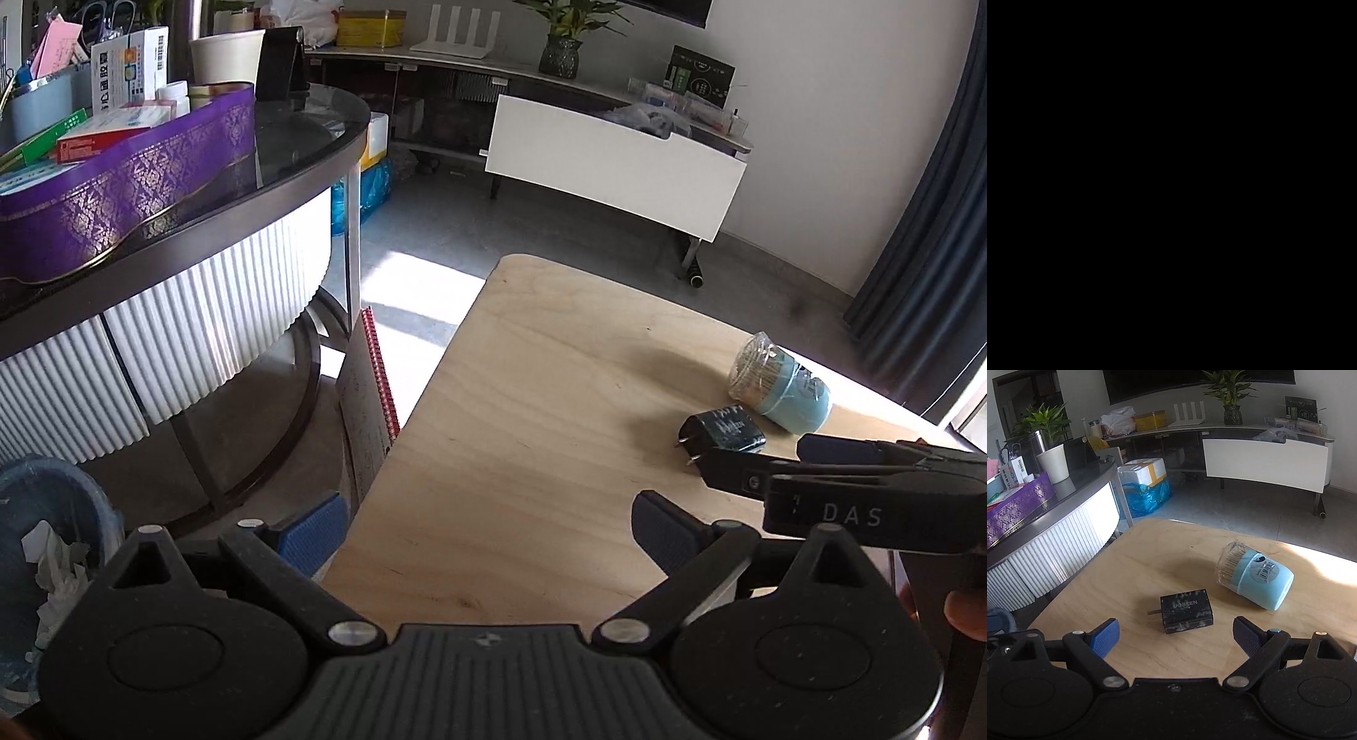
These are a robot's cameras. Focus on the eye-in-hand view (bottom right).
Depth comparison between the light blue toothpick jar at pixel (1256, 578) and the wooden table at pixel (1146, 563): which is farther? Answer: The wooden table is further away.
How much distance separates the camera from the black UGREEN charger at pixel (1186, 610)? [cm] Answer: Approximately 17.8 centimetres.
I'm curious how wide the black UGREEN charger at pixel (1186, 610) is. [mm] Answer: It measures about 43 millimetres.
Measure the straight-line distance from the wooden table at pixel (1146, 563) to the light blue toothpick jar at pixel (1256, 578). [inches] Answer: It's about 5.6 inches.
